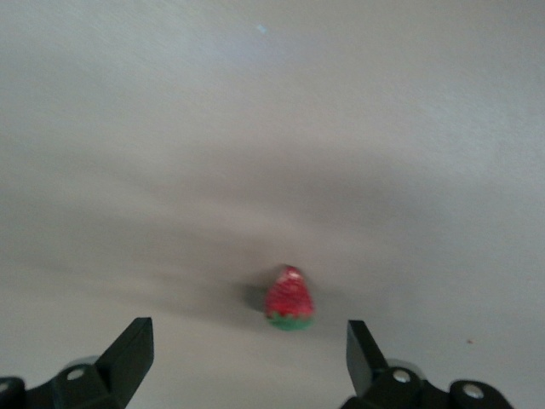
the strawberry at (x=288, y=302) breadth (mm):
29
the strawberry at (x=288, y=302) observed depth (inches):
8
